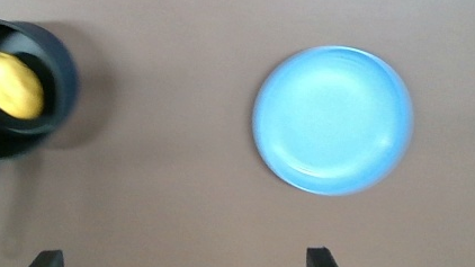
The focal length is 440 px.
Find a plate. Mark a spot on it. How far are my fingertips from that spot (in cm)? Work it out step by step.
Where the fingertips would meet: pixel (185, 257), depth: about 16.4 cm
Plate: pixel (332, 122), depth: about 57.8 cm
Forward = object depth - fingertip depth = 57.8 - 16.4 = 41.4 cm
Right of the fingertips: about 16.7 cm
Down from the fingertips: about -2.9 cm
Distance = sqrt(forward^2 + right^2 + down^2) = sqrt(41.4^2 + 16.7^2 + (-2.9)^2) = 44.7 cm
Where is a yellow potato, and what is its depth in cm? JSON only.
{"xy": [10, 85], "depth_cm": 52.9}
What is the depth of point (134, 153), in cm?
60.2
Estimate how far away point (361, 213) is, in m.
0.609
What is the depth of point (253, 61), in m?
0.570
